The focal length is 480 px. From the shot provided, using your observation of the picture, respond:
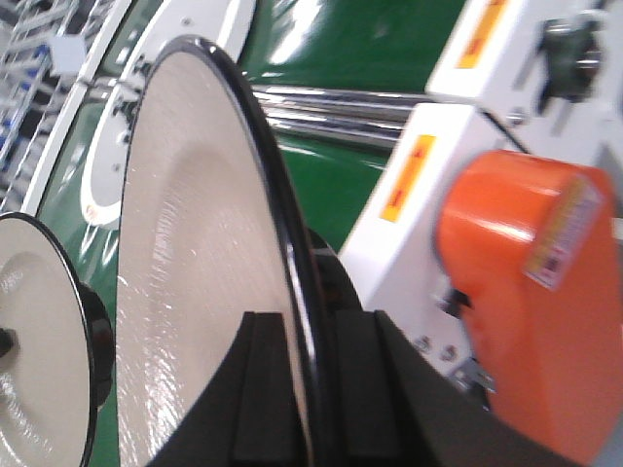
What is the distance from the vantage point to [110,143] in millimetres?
1263

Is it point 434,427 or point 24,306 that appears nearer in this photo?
point 434,427

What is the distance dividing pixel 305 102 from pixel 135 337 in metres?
0.53

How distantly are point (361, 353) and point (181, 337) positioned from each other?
13.6 cm

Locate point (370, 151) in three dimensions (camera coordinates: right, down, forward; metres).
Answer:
(0.068, -0.077, 0.554)

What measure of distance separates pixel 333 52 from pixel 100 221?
639 mm

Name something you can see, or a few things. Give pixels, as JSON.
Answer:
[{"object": "orange housing", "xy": [515, 303]}]

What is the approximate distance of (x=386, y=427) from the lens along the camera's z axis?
77mm

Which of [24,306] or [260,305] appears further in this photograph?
[24,306]

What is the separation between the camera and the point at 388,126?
544mm

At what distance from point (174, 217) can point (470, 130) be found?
315mm

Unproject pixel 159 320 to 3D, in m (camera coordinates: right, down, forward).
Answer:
(-0.070, 0.048, 0.223)

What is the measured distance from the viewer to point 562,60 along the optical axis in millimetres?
452

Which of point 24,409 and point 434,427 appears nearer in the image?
point 434,427

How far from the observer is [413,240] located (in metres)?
0.43

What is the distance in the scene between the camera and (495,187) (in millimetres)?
395

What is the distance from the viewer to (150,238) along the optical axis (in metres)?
0.23

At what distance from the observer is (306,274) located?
0.344ft
